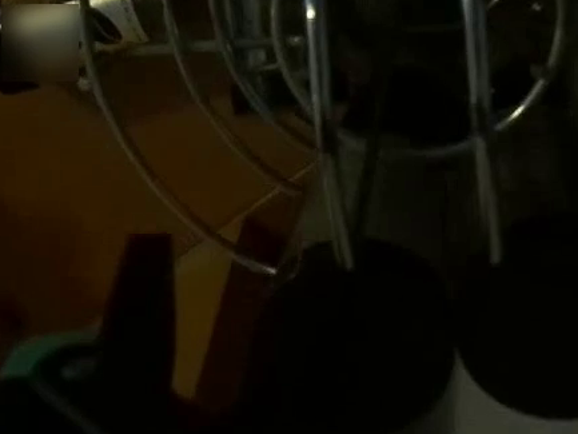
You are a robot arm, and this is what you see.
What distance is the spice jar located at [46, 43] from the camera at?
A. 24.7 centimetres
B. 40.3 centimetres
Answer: B.
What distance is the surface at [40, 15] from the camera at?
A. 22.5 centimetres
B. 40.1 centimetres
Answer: B.
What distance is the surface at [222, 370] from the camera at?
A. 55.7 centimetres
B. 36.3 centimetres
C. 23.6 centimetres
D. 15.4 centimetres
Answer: B.
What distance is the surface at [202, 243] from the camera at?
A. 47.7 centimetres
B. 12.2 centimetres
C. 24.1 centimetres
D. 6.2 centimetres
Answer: A.
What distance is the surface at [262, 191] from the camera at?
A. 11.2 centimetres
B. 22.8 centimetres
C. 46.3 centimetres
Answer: C.
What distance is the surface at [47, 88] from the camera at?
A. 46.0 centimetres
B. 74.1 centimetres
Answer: A.
